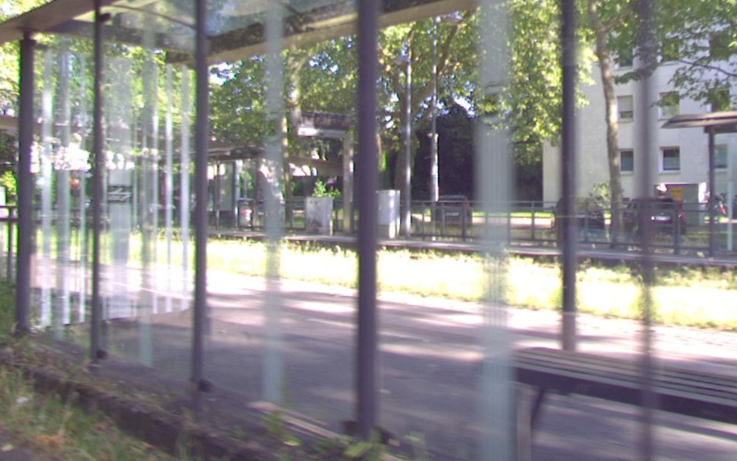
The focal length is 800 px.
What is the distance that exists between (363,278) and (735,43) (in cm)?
3080

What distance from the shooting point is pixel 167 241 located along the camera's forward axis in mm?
7202

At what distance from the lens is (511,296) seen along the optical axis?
420 inches

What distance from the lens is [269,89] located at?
388 centimetres

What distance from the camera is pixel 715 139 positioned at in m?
37.2

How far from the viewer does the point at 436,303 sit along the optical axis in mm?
10791

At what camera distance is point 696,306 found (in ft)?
30.7

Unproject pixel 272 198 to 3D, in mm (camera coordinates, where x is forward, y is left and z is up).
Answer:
(3879, 435, 152)

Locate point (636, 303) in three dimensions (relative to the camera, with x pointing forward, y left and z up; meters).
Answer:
(9.26, -3.19, -0.86)

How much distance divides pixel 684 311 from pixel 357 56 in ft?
22.8

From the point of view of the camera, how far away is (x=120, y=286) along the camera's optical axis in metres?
7.00

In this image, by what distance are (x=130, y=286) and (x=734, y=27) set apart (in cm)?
3665

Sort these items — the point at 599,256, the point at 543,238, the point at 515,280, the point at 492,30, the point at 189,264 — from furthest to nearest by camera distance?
1. the point at 599,256
2. the point at 515,280
3. the point at 189,264
4. the point at 492,30
5. the point at 543,238

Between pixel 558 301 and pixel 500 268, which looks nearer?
pixel 558 301

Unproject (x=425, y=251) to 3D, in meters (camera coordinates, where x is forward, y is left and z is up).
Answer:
(16.78, -1.23, -0.41)

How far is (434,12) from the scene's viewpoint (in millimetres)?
5416

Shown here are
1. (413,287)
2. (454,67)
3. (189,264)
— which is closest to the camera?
(189,264)

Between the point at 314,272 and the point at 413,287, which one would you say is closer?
the point at 413,287

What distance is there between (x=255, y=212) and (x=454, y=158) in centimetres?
126

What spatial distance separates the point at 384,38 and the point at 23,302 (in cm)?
606

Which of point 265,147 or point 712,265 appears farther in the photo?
point 712,265

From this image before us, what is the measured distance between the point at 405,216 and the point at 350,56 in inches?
684

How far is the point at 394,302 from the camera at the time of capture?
10.7 metres
